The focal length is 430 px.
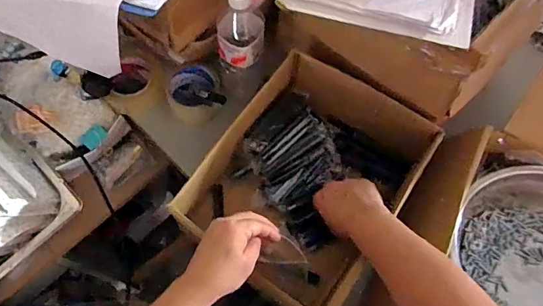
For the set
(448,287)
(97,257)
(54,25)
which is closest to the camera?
(448,287)

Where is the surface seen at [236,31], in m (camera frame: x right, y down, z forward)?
(-0.051, -0.169, 0.599)

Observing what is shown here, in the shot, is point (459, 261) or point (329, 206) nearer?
point (329, 206)

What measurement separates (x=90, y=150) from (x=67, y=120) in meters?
0.062

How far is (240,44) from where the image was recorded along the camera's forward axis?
613 millimetres

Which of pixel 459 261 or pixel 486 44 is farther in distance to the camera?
pixel 459 261

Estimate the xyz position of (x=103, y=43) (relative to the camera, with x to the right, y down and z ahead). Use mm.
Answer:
(-209, -136, 515)

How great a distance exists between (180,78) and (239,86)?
103 mm

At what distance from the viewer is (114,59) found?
1.803 feet

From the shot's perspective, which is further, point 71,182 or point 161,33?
point 71,182

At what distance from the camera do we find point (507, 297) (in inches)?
24.72

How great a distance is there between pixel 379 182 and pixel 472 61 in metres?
0.209

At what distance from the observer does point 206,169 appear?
0.592 metres

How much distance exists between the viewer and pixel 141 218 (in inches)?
41.79

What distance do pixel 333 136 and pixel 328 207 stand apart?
0.165 meters

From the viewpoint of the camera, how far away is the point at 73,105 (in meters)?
0.691

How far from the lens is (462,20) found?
0.526 m

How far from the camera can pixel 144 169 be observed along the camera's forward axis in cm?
76.9

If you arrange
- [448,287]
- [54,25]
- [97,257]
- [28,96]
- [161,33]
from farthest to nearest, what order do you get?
1. [97,257]
2. [28,96]
3. [161,33]
4. [54,25]
5. [448,287]

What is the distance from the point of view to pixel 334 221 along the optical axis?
55.6 cm

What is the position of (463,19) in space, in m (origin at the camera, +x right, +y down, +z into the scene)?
(0.219, -0.154, 0.527)

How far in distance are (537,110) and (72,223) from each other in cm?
77.7

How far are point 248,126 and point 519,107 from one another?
42.9 cm
